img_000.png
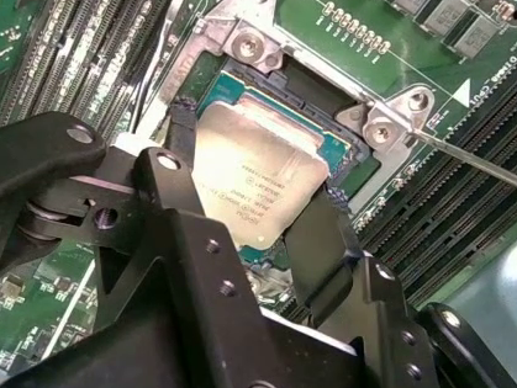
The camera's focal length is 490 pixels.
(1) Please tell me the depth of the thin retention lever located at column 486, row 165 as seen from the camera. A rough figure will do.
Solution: Approximately 119 mm
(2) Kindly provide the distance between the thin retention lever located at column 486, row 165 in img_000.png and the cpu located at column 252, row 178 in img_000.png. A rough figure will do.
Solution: Approximately 63 mm
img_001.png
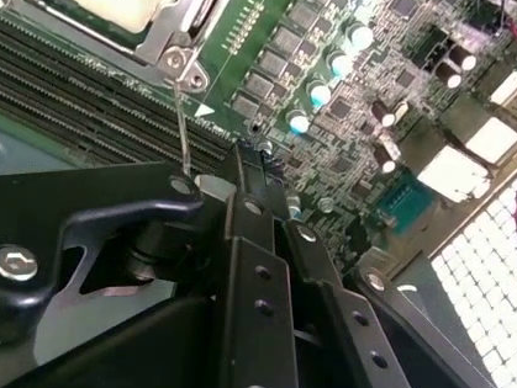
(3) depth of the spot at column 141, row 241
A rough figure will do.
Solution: Approximately 104 mm
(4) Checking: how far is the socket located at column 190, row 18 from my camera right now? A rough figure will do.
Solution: Approximately 183 mm
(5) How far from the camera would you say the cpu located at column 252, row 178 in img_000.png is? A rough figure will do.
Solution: Approximately 149 mm
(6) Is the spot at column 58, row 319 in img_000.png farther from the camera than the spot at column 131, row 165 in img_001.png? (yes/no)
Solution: Yes
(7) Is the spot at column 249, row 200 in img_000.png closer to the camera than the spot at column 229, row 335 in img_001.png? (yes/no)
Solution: No
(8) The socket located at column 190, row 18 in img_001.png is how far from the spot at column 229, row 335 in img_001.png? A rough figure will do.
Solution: Approximately 142 mm
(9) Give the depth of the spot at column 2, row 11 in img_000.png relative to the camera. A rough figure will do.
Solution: Approximately 106 mm
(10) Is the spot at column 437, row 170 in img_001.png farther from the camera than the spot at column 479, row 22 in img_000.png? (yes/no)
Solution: Yes
